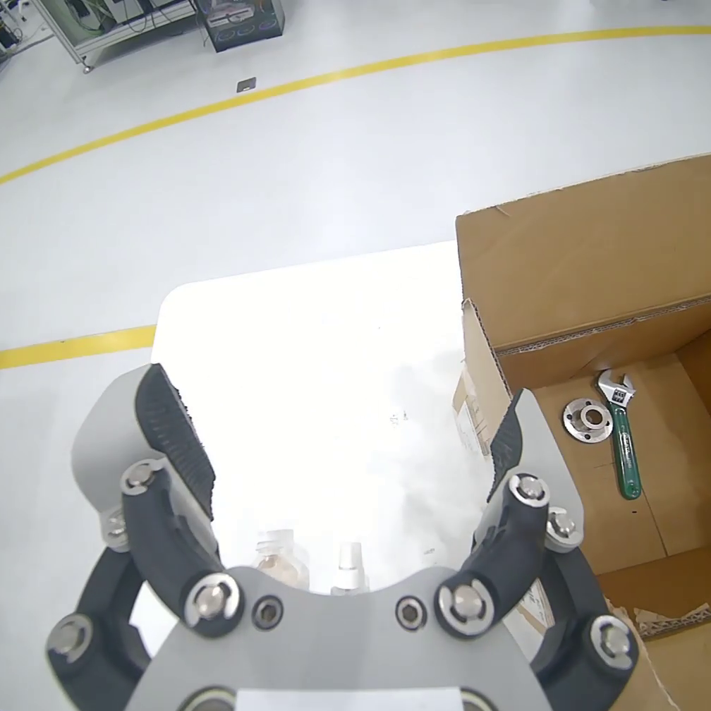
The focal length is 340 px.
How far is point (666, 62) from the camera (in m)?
1.446
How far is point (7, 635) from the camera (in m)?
1.038
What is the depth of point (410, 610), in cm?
6.1
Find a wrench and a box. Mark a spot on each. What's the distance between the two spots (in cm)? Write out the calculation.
Wrench: pixel (617, 394), depth ≈ 40.5 cm
Box: pixel (652, 275), depth ≈ 27.0 cm
Offset in the image plane ≈ 13.4 cm
Depth offset = 40.5 − 27.0 = 13.5 cm
Distance = √(offset in the image plane² + depth offset²) = √(13.4² + 13.5²) = 19.0 cm
